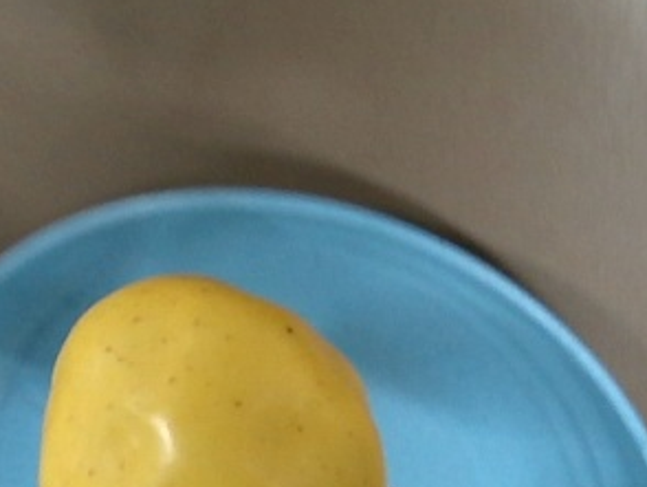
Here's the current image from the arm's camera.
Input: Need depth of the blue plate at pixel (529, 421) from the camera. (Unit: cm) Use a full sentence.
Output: As far as I can tell, the blue plate at pixel (529, 421) is 20.1 cm from the camera.
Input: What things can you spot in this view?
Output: a yellow rounded object, a blue plate, a grey-brown surface
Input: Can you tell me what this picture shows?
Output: A smooth yellow rounded object with small dark specks sits on a blue plate on a plain grey-brown surface.
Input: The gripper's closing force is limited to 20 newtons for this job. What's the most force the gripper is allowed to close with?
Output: 20 newtons
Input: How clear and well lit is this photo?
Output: The photo is a little soft and grainy, with dim lighting and a bright glint on the yellow object.
